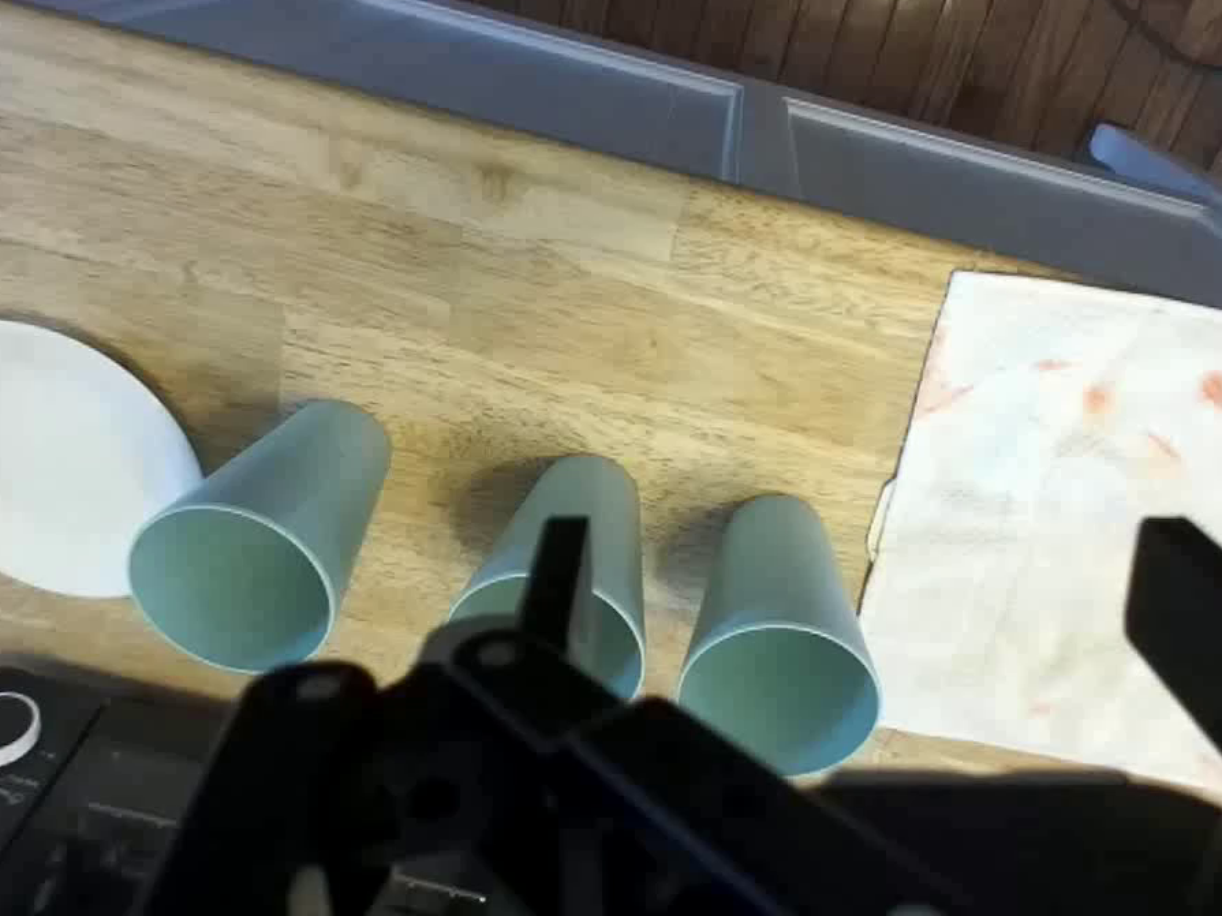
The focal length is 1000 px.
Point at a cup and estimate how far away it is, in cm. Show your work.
Location: (246, 552)
Opposite edges: (164, 636), (386, 472)
Size in pixels = √((386 − 164)² + (636 − 472)²) = 276 px
Actual size ≈ 12.3 cm
Distance = focal length × actual size ÷ size in pixels = 1000 × 12.3 ÷ 276 = 44.6 cm
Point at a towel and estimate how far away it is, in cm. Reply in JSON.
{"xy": [1120, 408], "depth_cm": 48.8}
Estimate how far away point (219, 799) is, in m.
0.091
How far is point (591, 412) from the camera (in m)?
0.516
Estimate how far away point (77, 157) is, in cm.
47.3
